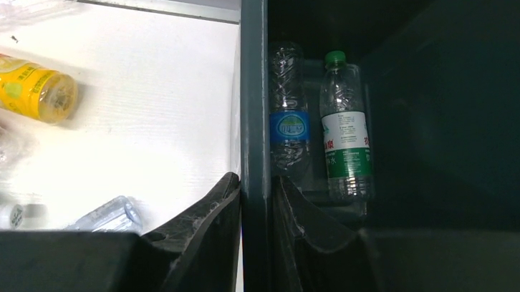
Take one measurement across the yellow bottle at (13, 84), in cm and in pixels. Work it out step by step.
True size ≈ 6.1 cm
Opposite edges: (6, 109), (22, 60)
Apparent size = √((22 - 6)² + (109 - 60)²) = 52 px
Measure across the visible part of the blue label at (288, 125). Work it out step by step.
True size ≈ 3.9 cm
Opposite edges: (288, 111), (290, 140)
Apparent size = √((290 - 288)² + (140 - 111)²) = 29 px
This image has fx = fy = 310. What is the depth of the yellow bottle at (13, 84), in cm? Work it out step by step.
Distance from the camera = focal length × true size / apparent size = 310 × 6.1 / 52 = 36.4 cm
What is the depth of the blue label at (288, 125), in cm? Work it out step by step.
Distance from the camera = focal length × true size / apparent size = 310 × 3.9 / 29 = 41.7 cm
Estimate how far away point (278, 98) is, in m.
0.426
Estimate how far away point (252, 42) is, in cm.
12.7
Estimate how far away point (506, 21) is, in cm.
28.6
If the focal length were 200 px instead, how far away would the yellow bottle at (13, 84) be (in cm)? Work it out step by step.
Distance from the camera = focal length × true size / apparent size = 200 × 6.1 / 52 = 23.5 cm
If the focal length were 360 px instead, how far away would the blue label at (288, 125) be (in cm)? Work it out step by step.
Distance from the camera = focal length × true size / apparent size = 360 × 3.9 / 29 = 48.4 cm
